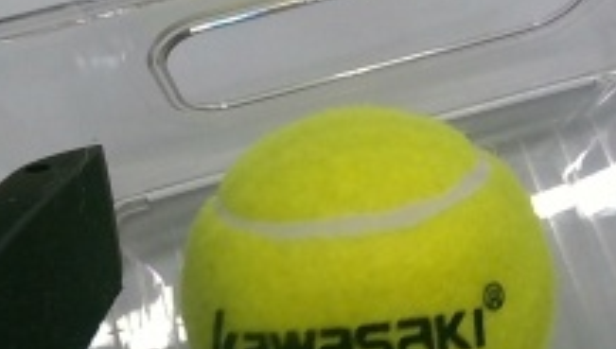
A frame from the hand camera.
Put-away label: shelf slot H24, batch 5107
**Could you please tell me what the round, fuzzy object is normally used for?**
It is normally used for playing tennis.

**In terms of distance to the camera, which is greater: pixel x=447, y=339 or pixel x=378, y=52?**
pixel x=378, y=52

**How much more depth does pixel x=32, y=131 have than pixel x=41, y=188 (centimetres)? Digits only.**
8.2

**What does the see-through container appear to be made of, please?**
It appears to be made of clear plastic.

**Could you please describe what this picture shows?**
A bright round ball with a curved pale line and dark lettering sits in front of a clear container with a rounded slot, with a dark angular piece at the left edge.

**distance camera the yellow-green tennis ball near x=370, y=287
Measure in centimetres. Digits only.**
9.7

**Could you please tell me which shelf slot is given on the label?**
The label gives shelf slot H24.

